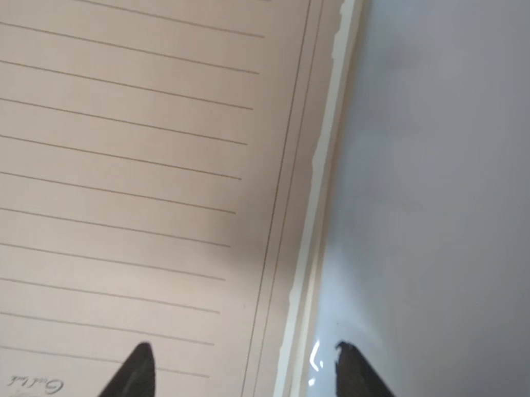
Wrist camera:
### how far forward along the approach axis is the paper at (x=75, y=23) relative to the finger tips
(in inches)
Around 2.5 in

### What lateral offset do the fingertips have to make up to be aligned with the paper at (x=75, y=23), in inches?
2.3 in to the left

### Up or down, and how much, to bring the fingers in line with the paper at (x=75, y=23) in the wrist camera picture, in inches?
2.9 in up

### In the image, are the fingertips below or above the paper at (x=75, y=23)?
Below

